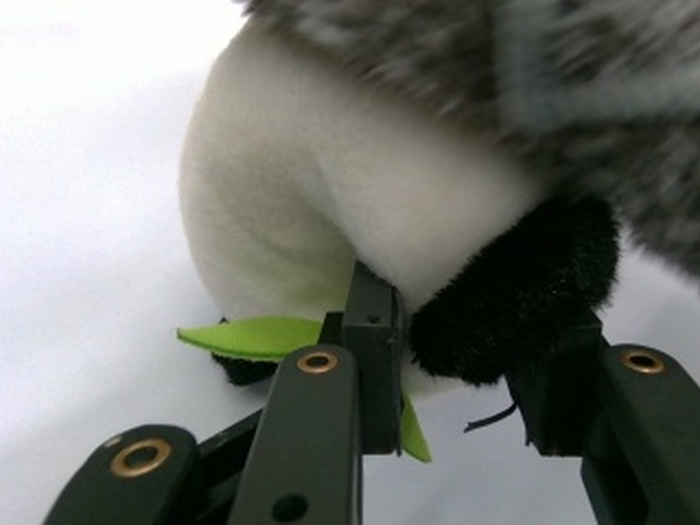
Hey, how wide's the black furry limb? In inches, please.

Maybe 0.7in.

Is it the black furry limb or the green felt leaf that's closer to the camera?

The black furry limb, I think.

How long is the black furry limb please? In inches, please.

close to 1.6in

